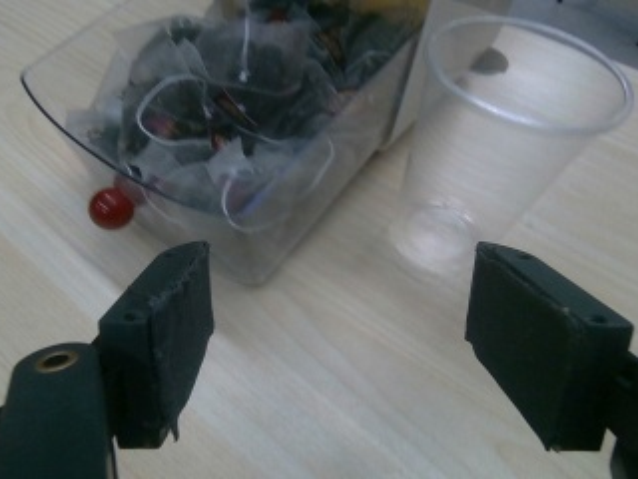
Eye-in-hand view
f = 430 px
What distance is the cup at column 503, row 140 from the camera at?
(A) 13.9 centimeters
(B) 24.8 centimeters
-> A
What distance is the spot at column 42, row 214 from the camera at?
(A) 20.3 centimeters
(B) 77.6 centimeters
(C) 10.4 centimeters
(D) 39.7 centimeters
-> A
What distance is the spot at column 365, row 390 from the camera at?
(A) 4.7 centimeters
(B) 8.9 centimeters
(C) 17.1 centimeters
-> C
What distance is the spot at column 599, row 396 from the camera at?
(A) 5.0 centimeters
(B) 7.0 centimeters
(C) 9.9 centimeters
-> B
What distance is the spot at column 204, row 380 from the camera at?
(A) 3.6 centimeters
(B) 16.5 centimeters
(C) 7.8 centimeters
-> B
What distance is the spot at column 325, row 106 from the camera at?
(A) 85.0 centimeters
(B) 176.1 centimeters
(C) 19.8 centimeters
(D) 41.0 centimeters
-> C
